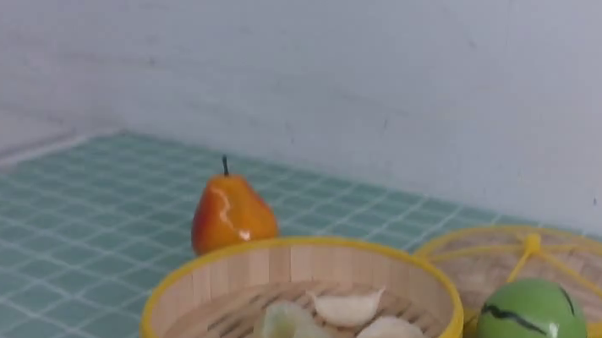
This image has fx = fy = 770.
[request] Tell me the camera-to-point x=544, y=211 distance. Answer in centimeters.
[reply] 82.6 cm
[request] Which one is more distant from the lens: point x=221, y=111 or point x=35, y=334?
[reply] point x=221, y=111
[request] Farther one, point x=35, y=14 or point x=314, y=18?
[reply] point x=35, y=14
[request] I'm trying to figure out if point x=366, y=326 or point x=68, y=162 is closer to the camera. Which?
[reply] point x=366, y=326
